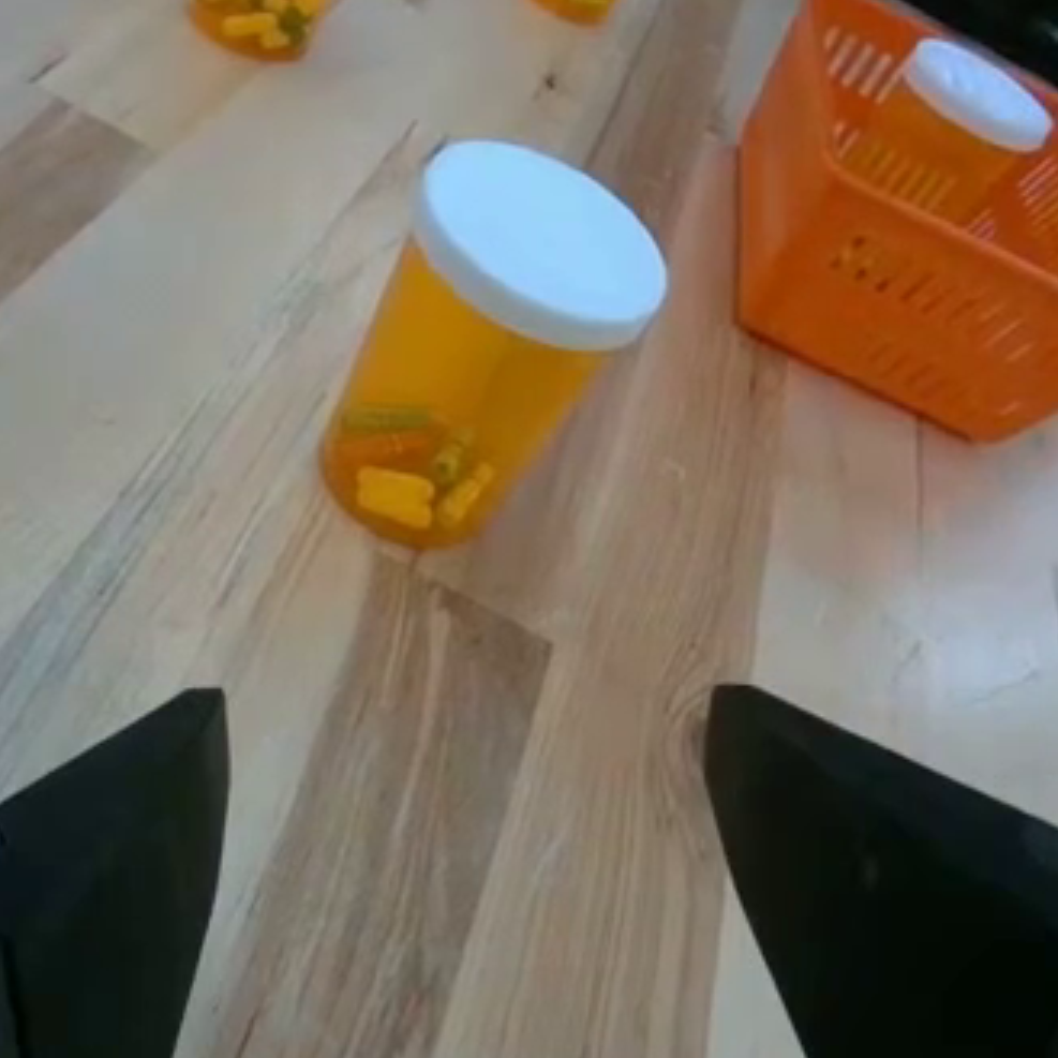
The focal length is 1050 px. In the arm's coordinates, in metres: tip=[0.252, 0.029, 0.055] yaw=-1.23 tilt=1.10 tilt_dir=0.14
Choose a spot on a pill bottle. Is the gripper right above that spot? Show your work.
Pill bottle: at (529, 281)
Spot straight below the gripper: (294, 952)
Offset right in the picture ≈ 0.012 m
Offset up in the picture ≈ 0.081 m
Picture right, in the arm's axes = (cos(yaw), sin(yaw)) = (cos(-1.23), sin(-1.23)) = (0.334, -0.942)
Picture up, in the arm's axes = (-sin(yaw), cos(yaw)) = (0.942, 0.334)
Move = offset right · picture right + offset up · picture up = 0.012 · (0.334, -0.942) + 0.081 · (0.942, 0.334) = (0.080, 0.016) m
New position = tip + move = (0.252, 0.029) + (0.080, 0.016) = (0.332, 0.045) m
Distance to move = √(0.080² + 0.016²) = 0.082 m
Lined up (within 0.02 m)? 0.082 ≥ 0.02, so no
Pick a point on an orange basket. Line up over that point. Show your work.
Orange basket: at (988, 316)
Spot straight below the gripper: (294, 952)
Offset right in the picture ≈ 0.171 m
Offset up in the picture ≈ 0.177 m
Picture right, in the arm's axes = (cos(yaw), sin(yaw)) = (cos(-1.23), sin(-1.23)) = (0.334, -0.942)
Picture up, in the arm's axes = (-sin(yaw), cos(yaw)) = (0.942, 0.334)
Move = offset right · picture right + offset up · picture up = 0.171 · (0.334, -0.942) + 0.177 · (0.942, 0.334) = (0.224, -0.102) m
New position = tip + move = (0.252, 0.029) + (0.224, -0.102) = (0.476, -0.073) m
Distance to move = √(0.224² + (-0.102)²) = 0.246 m
Lined up to begin with (within 0.02 m)? 0.246 ≥ 0.02, so no
